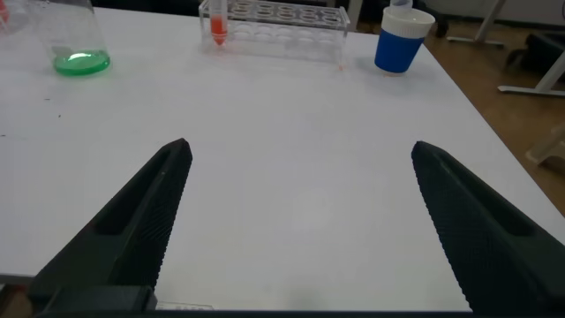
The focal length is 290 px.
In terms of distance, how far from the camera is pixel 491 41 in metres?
2.74

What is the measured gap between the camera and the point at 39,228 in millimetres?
238

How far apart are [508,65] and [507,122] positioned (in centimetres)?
95.6

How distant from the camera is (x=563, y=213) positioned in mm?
1250

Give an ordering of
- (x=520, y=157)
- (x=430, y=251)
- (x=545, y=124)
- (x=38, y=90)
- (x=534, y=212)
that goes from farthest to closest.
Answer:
(x=545, y=124), (x=520, y=157), (x=38, y=90), (x=534, y=212), (x=430, y=251)

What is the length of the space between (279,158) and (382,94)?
0.720 ft

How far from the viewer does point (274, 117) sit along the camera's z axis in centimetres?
37.6

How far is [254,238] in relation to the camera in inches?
9.82

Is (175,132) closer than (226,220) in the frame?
No

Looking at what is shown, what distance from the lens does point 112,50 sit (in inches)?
18.53

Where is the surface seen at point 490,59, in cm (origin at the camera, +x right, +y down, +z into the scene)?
(178.2, -86.8, 240.4)

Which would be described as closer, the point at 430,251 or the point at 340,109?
the point at 430,251

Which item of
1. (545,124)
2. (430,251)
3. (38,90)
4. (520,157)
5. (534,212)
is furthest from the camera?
(545,124)

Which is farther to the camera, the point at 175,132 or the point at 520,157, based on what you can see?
the point at 520,157

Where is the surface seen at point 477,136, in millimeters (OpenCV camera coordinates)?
(266, -35, 384)

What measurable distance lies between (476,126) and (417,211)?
205mm

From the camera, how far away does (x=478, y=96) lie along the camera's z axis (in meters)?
1.93

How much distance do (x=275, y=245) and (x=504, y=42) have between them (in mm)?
3521

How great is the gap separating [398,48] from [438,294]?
14.31 inches

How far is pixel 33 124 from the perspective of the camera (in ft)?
1.07

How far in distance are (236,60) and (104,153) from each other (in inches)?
10.39

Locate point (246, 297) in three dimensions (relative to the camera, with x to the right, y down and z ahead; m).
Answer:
(-0.025, 0.101, 0.214)

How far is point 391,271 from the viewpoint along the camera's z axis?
23.8 cm
